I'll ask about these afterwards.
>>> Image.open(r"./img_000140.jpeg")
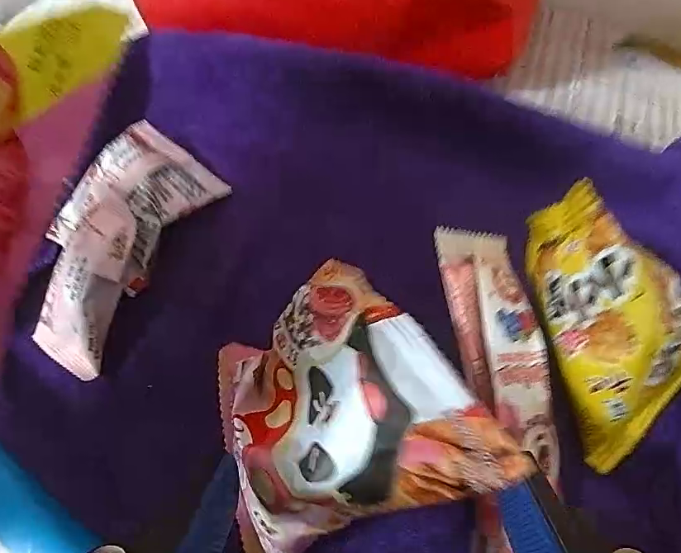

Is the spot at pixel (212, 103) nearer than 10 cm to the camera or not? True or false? false
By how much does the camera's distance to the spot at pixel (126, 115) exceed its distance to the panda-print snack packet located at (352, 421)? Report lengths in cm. 13.9 cm
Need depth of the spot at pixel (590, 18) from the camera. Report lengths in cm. 26.4 cm
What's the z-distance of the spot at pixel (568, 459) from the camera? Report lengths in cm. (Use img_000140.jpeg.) 14.8 cm
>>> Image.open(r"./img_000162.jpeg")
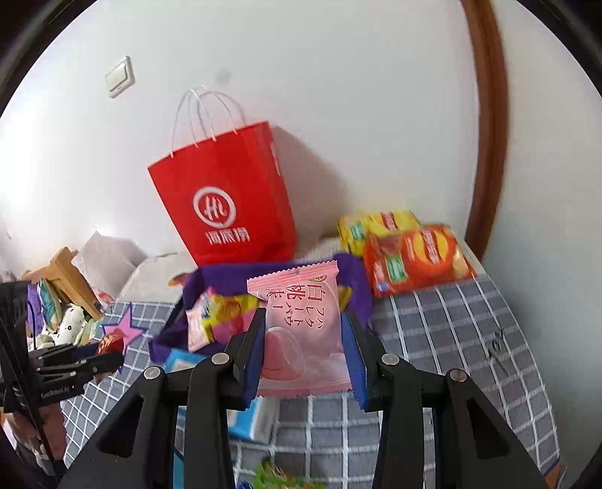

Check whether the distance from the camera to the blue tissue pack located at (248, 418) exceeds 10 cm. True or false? true
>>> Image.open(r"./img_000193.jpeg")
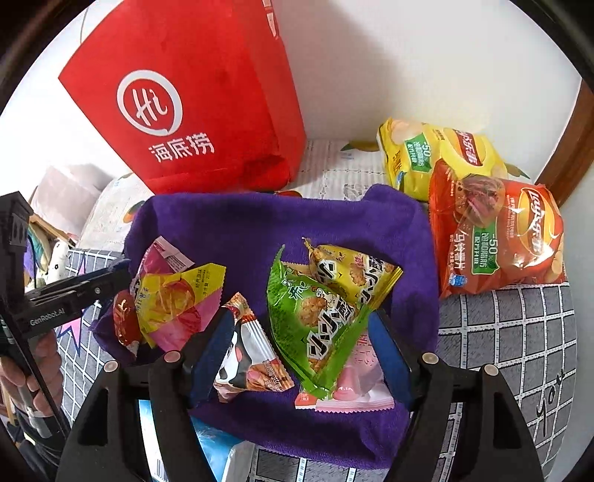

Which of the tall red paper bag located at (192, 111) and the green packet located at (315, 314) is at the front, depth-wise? the green packet
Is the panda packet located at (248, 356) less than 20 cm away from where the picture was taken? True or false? true
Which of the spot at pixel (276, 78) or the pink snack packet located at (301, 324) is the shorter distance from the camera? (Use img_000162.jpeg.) the pink snack packet located at (301, 324)
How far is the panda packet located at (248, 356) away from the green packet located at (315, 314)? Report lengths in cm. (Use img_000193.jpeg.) 4.7 cm
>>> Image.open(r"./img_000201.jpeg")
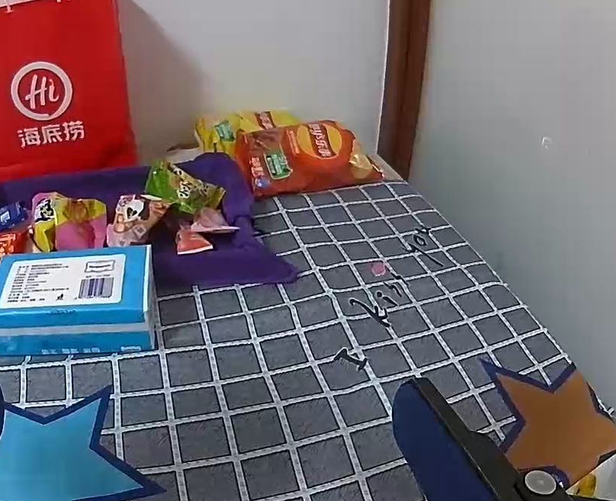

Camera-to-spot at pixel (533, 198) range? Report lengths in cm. 61.1 cm
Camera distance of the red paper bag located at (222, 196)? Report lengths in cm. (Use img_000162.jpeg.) 37.1 cm
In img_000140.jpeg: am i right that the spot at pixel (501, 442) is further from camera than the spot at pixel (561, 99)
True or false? false
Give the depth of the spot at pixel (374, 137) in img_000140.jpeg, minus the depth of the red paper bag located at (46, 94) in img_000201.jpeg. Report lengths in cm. -30.1 cm
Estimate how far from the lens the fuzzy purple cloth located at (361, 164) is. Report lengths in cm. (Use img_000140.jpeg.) 21.5 cm
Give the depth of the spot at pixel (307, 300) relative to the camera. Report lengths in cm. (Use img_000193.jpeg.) 13.0 cm
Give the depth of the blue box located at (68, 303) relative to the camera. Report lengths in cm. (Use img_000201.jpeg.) 35.4 cm
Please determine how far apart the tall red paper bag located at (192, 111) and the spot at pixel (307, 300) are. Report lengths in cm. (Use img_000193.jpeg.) 18.5 cm
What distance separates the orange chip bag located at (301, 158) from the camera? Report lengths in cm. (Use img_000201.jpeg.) 62.2 cm
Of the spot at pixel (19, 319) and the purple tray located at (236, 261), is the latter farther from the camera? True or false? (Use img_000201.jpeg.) true
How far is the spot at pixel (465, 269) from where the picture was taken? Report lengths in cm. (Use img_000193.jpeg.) 15.2 cm
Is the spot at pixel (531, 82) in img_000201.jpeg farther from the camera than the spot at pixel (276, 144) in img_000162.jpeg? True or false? true
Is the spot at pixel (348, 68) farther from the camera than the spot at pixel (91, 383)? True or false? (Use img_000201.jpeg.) true
